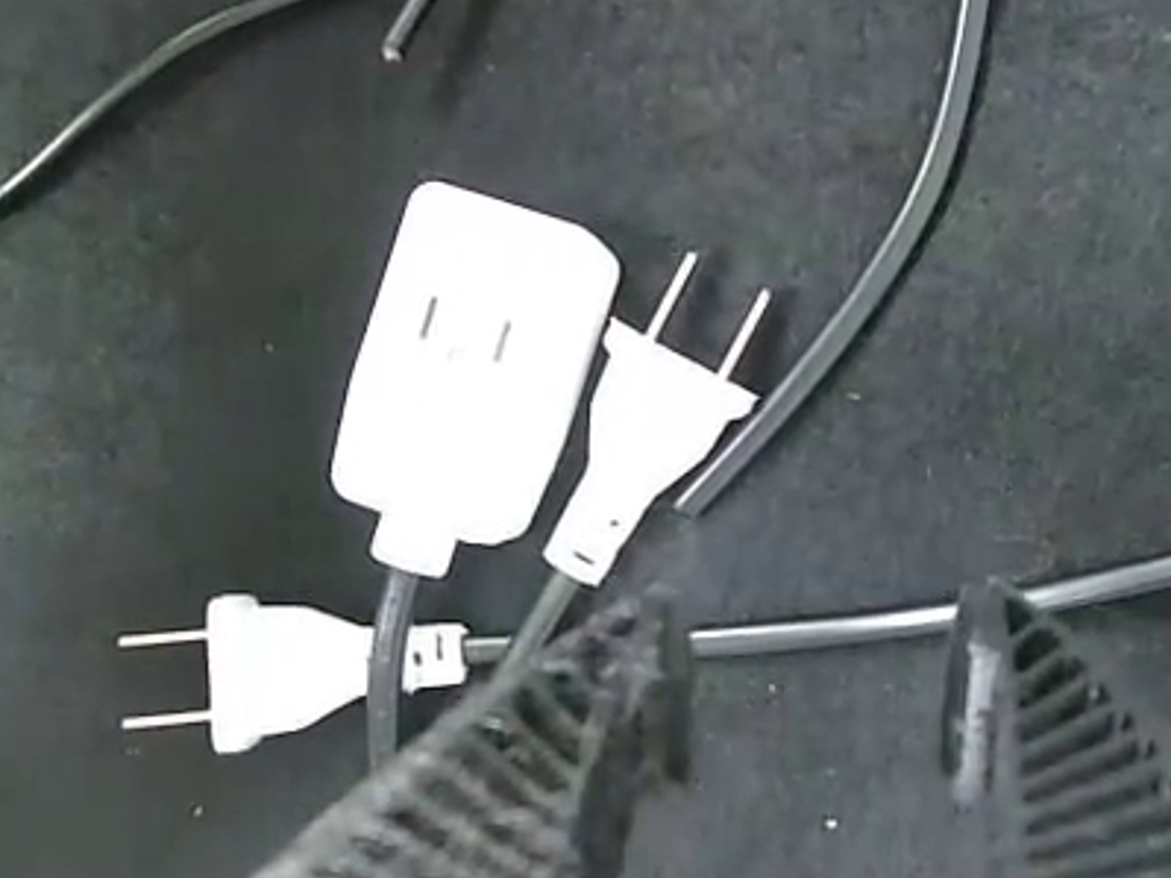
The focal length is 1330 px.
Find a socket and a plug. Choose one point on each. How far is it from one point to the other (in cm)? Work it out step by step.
Socket: at (462, 356), depth ≈ 19.5 cm
Plug: at (647, 424), depth ≈ 19.9 cm
Difference in the image plane ≈ 2.8 cm
Depth difference = 19.9 − 19.5 = 0.4 cm
Distance = √(difference in the image plane² + depth difference²) = √(2.8² + 0.4²) = 2.8 cm
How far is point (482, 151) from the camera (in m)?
0.212
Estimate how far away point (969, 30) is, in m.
0.204
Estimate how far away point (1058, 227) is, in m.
0.202
